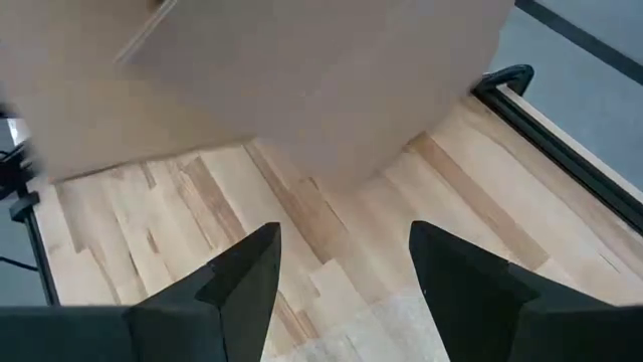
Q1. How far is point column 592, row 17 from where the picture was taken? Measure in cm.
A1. 138.6 centimeters.

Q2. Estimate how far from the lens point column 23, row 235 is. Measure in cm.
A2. 59.1 centimeters.

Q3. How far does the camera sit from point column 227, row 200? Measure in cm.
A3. 52.4 centimeters.

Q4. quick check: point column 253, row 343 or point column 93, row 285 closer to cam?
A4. Point column 253, row 343.

